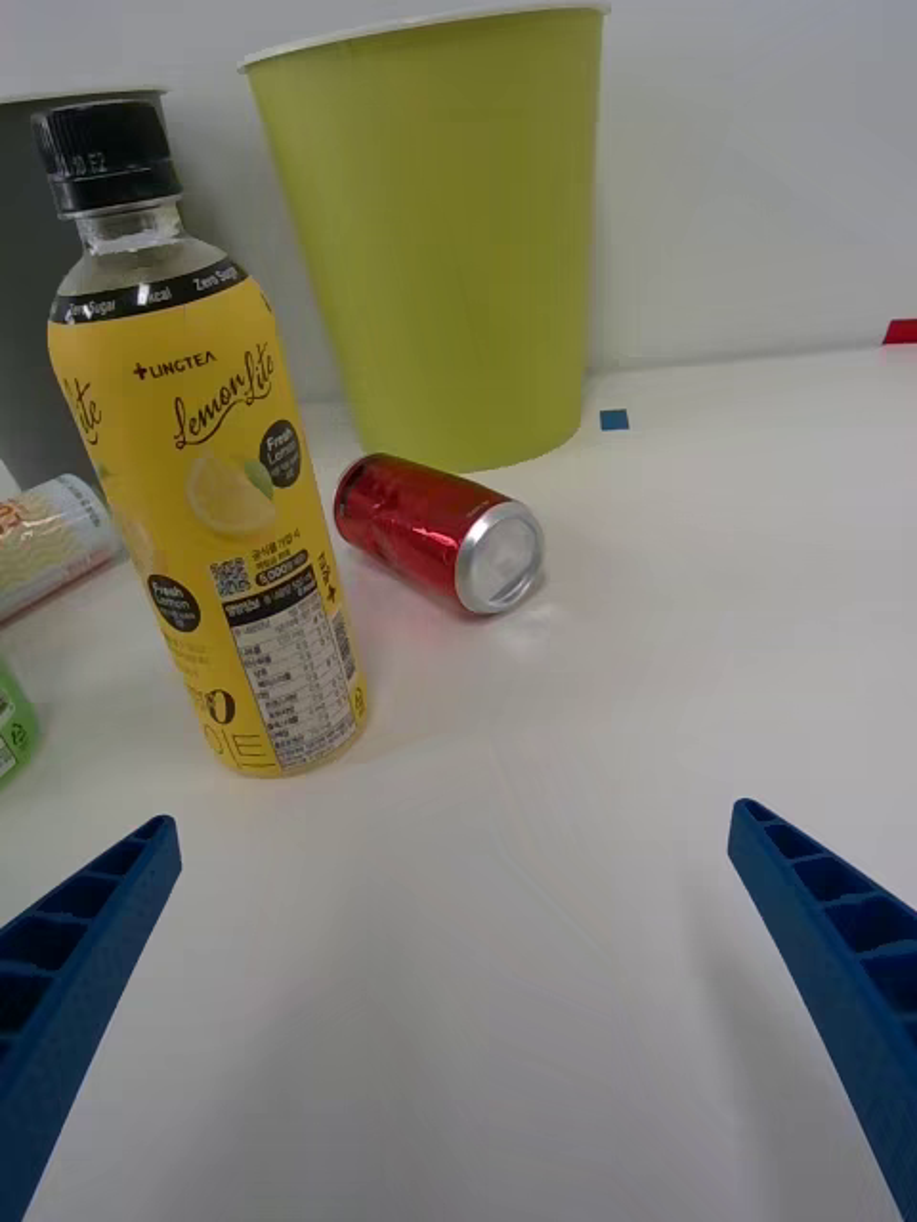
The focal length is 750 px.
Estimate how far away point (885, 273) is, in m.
0.56
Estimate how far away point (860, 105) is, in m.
0.49
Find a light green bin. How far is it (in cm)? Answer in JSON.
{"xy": [444, 230], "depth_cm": 39.0}
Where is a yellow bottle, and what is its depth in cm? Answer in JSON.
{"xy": [201, 461], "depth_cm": 20.4}
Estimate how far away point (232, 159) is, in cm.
53.4
